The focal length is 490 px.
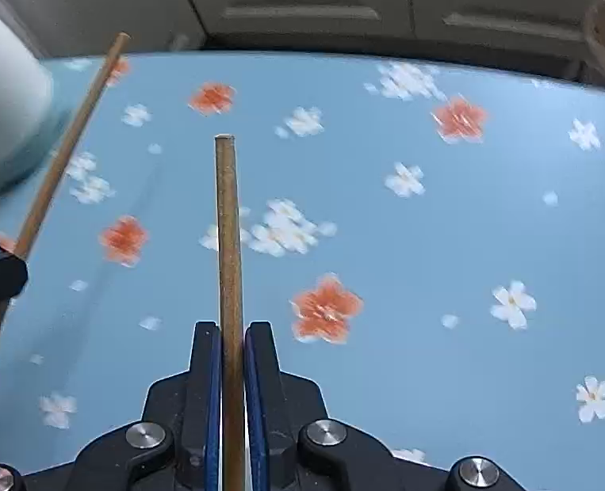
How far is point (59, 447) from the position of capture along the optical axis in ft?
0.672

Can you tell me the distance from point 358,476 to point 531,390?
0.143 metres

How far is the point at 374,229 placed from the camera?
22.8cm

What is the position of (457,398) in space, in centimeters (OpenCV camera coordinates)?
(6.5, 6.2, 18.7)

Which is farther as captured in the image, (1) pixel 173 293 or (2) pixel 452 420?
(1) pixel 173 293

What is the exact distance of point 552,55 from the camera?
2.563 feet

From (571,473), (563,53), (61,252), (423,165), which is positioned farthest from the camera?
(563,53)

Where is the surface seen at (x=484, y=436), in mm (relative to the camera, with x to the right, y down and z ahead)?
(76, 77, 178)

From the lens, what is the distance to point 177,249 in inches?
9.64

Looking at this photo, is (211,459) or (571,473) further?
(571,473)

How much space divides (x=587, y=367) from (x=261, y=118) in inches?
8.43

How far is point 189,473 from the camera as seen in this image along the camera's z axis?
72mm

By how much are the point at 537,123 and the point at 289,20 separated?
799mm

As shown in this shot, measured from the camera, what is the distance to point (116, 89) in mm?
315

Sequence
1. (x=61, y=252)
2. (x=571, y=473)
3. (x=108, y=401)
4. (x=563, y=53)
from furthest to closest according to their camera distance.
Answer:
(x=563, y=53)
(x=61, y=252)
(x=108, y=401)
(x=571, y=473)

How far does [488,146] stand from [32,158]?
11.09 inches

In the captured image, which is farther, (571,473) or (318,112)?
(318,112)

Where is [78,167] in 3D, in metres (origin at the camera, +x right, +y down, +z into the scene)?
(-0.143, -0.050, 0.288)

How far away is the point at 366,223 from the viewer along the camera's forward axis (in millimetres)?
231

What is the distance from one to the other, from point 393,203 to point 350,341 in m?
0.070

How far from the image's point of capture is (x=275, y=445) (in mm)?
77

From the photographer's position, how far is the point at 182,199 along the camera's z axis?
0.848 ft

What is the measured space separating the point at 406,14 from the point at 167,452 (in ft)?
3.010
